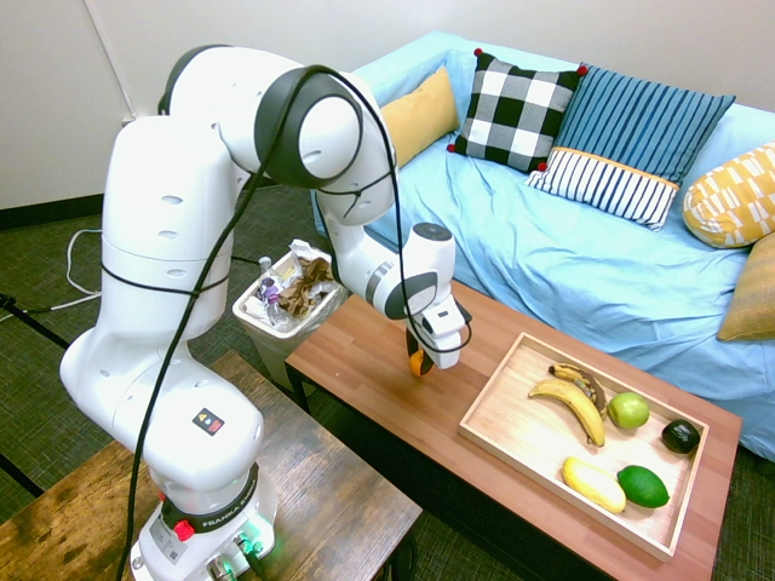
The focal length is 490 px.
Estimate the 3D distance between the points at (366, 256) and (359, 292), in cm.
6.2
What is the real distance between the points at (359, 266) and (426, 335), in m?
0.218
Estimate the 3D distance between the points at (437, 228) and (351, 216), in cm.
26.2
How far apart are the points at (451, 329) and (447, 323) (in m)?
0.013
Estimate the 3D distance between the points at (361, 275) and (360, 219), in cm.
21.5
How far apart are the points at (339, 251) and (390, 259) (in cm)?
8.7
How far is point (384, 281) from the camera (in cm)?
78.3
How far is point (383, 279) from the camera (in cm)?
78.5
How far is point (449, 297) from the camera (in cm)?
89.6
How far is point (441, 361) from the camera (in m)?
0.908
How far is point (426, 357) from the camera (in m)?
0.986
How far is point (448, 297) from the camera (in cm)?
88.9
